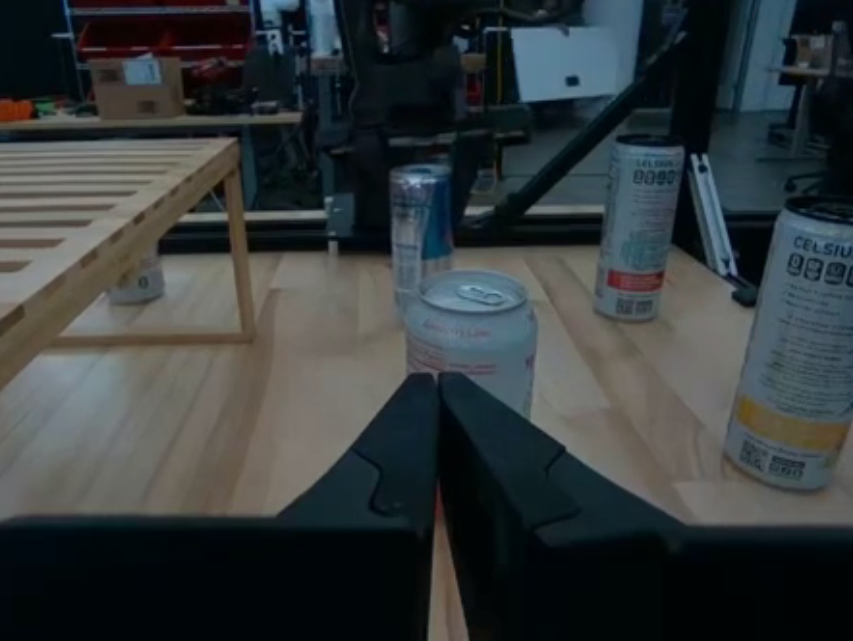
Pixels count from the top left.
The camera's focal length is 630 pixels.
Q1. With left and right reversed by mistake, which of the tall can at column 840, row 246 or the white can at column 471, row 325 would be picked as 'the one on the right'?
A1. the white can

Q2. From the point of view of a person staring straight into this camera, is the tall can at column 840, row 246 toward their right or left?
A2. left

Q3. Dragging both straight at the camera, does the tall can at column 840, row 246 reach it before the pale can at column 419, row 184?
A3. yes

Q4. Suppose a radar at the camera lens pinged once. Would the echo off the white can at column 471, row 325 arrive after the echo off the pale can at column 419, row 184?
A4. no

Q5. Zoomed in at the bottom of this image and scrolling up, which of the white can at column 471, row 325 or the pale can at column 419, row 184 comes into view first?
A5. the white can

